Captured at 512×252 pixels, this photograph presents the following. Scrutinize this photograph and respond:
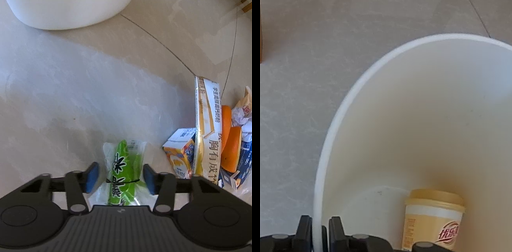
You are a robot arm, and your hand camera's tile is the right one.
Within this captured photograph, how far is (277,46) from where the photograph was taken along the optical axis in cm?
36.5

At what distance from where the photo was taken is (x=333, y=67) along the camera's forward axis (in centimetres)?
38.1

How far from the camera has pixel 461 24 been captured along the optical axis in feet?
1.74

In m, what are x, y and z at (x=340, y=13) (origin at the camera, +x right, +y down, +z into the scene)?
(-0.075, -0.216, 0.432)

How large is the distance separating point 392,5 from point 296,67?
0.26 meters

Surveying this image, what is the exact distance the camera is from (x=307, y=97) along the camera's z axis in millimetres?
349

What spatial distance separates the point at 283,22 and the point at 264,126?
20.4 cm

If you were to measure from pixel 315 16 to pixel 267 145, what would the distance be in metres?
0.26

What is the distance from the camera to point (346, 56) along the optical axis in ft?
1.30

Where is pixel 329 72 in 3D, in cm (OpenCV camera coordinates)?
(-8.5, -8.4, 37.6)

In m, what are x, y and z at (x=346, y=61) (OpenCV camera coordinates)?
(-0.062, -0.107, 0.393)

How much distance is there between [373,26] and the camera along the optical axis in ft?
1.45

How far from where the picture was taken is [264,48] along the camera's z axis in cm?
35.6

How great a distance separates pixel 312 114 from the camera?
0.34m

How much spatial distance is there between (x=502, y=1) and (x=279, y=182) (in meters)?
0.79

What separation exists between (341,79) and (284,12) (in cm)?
18.0

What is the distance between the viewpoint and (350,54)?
1.313 feet

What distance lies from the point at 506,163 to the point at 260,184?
0.29m
